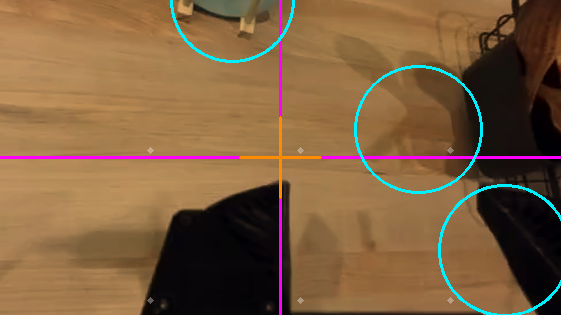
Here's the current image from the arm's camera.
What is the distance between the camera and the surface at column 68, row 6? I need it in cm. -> It's roughly 43.0 centimeters from the lens.
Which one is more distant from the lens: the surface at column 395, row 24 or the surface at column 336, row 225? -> The surface at column 395, row 24 lies farther out.
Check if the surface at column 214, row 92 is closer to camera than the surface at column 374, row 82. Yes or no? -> yes
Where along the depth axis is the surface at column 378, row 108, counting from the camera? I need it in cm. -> Looks like 51.8 centimeters.
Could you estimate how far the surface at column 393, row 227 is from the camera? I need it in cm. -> About 48.2 centimeters from the camera.
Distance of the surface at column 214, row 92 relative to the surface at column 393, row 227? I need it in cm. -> About 25.3 centimeters apart.
